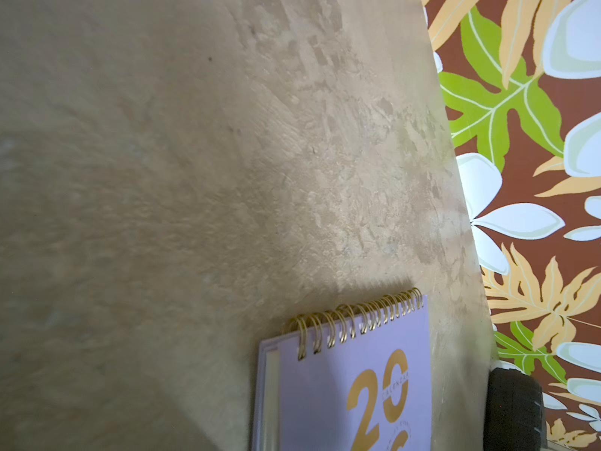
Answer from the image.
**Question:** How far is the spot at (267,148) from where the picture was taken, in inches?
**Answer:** Approx. 4.3 in.

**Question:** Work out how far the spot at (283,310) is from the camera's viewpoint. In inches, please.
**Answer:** Approx. 4.4 in.

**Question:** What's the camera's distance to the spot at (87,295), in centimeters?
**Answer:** Approx. 7.0 cm.

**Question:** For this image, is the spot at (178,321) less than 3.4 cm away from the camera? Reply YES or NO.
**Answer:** NO.

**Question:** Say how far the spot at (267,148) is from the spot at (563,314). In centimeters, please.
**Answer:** Approx. 56.9 cm.

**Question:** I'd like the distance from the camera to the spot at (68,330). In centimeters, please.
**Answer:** Approx. 6.7 cm.

